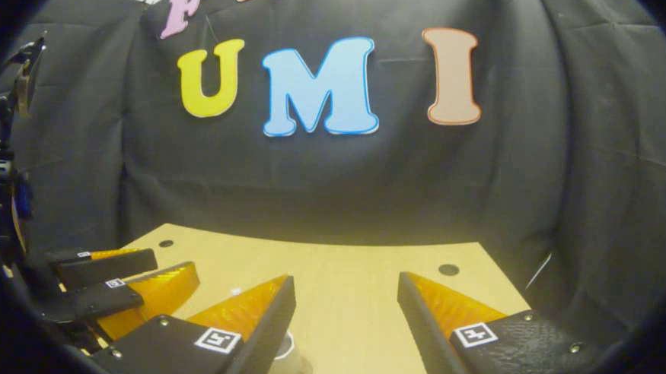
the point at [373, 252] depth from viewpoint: 62.0 cm
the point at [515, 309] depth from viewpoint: 31.4 cm
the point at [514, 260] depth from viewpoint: 57.1 cm
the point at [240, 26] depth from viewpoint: 61.5 cm
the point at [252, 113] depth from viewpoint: 68.1 cm
